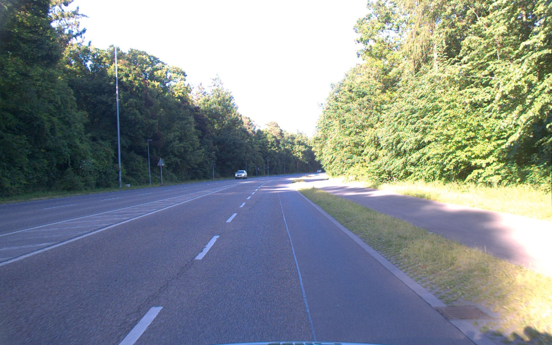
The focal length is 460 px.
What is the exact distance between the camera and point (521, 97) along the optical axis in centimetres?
1489

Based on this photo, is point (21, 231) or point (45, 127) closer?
point (21, 231)

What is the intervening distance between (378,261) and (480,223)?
607 cm

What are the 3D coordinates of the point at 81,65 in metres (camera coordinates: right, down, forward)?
(-21.03, -10.48, 49.14)

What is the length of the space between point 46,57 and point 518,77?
2759cm

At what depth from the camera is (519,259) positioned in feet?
26.1

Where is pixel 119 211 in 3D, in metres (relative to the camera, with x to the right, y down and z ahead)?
(-6.35, 1.58, 18.31)

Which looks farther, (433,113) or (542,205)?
(433,113)

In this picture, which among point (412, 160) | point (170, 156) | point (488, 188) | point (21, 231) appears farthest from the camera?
point (170, 156)

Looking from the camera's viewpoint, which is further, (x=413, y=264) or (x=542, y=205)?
(x=542, y=205)

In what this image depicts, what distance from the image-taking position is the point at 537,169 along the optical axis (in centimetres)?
1964

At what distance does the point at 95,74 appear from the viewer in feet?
170

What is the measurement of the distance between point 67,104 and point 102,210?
88.8 ft

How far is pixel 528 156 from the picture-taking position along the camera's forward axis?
20283mm

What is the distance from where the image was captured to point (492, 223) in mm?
12776

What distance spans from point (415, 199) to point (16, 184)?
2559 cm

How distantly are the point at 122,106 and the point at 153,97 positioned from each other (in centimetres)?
1640

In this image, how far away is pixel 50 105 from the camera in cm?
3567

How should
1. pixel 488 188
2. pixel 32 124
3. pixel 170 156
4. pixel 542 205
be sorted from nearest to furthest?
1. pixel 542 205
2. pixel 488 188
3. pixel 32 124
4. pixel 170 156

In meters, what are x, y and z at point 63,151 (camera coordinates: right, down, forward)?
(-17.01, -1.32, 36.33)

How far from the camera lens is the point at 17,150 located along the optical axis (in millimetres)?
31006

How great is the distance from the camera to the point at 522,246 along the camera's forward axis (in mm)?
9098

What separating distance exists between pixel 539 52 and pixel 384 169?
21615 millimetres
